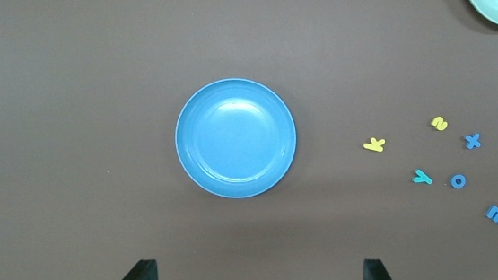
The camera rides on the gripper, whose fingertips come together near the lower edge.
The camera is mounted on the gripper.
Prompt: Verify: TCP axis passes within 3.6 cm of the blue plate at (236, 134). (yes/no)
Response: No

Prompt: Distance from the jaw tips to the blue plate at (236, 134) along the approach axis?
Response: I'd say 425 mm.

